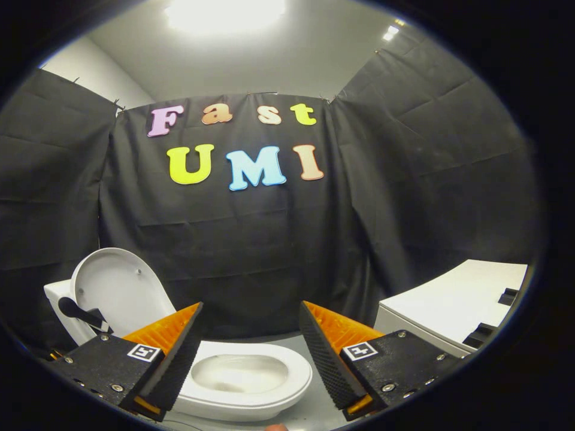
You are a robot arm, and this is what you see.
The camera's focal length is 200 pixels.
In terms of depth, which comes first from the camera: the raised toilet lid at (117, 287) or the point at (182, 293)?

the raised toilet lid at (117, 287)

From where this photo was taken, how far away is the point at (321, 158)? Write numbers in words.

one hundred forty-nine centimetres

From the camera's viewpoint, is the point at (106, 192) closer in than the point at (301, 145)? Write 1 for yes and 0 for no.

1

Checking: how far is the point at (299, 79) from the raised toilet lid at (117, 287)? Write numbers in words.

two hundred seventy-eight centimetres

